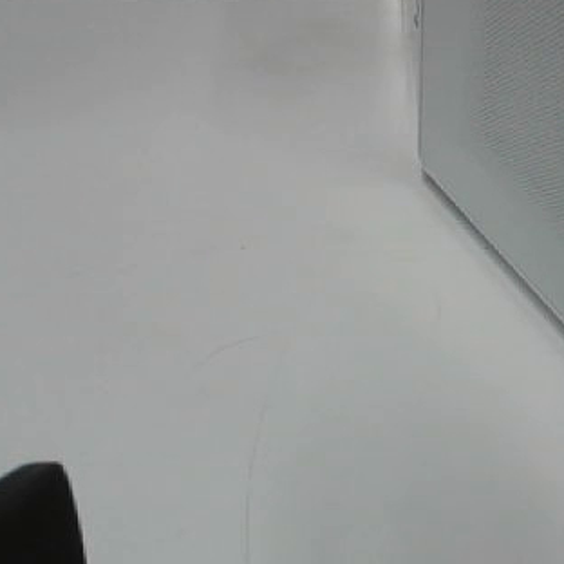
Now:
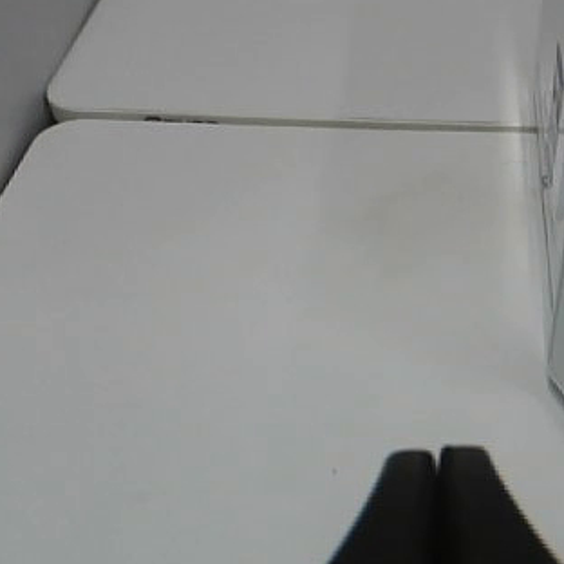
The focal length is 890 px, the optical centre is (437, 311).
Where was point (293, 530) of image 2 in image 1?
[212, 292]
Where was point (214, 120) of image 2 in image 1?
out of view
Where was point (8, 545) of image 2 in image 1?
out of view
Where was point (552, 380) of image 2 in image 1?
[425, 173]
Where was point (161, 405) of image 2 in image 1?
[90, 211]
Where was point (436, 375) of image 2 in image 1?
[327, 177]
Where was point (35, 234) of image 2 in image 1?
out of view
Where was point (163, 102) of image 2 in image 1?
out of view
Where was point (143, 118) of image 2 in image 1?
out of view
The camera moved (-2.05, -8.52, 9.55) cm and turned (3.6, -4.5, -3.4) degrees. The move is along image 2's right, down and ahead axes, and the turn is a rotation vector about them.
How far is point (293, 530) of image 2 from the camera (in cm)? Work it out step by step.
Match in image 1: (212, 292)
Lens distortion: small
With the camera's turn undone = (212, 292) rotated by (-3.6, 4.5, 3.4) degrees = (285, 337)
Shift in y = 337 - 530 = -193 px
Pixels from centre = 337 - 311 = 26 px
Depth = (focal length * move down - pixels from centre * move ahead) / shift = (890 * (-8.52) - 26 * 9.55) / (-193) = (-7582.8 - 248.3) / (-193) = -7831.1 / (-193) = 40.6 cm
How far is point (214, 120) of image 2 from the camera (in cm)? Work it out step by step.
Match in image 1: out of view, so can't triangulate
Depth by eye ~ 65.8 cm
